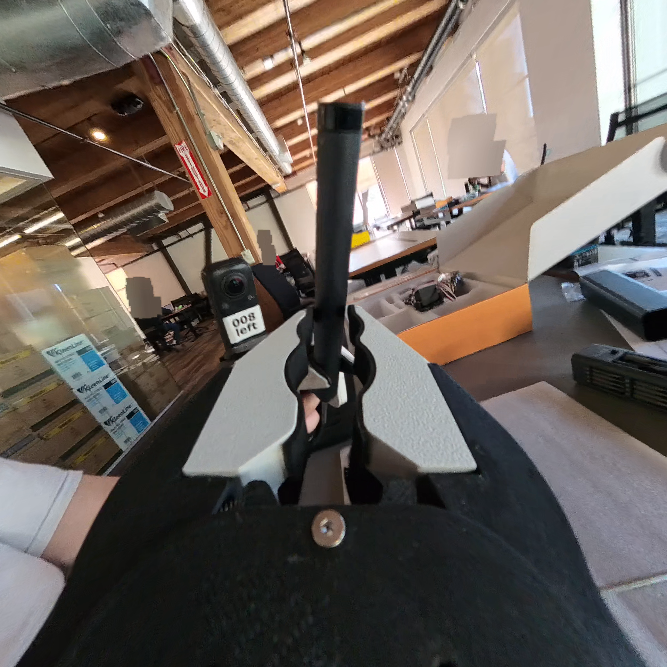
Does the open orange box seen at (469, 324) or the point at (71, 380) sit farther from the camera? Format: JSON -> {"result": "point at (71, 380)"}
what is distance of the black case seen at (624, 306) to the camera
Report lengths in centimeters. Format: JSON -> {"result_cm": 37.5}
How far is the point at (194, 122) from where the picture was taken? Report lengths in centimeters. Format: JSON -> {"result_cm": 227.0}
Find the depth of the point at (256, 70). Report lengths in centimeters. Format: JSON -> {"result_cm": 340.2}
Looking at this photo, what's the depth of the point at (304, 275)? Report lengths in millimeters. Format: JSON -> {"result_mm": 3718}
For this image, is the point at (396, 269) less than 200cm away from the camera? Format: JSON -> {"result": true}
